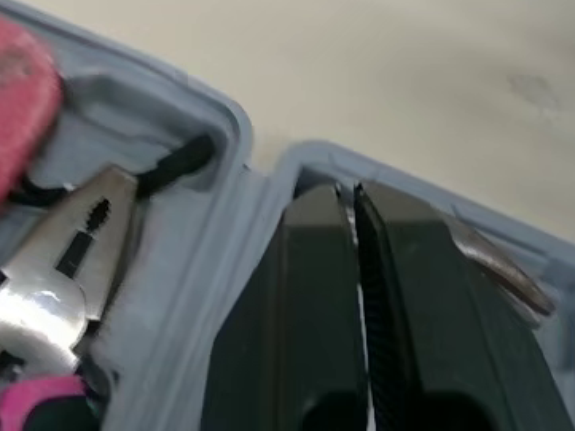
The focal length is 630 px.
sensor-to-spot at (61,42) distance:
18.6 cm
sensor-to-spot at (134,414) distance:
14.4 cm
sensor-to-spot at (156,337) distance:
15.3 cm
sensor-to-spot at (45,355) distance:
14.5 cm
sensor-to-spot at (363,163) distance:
19.2 cm
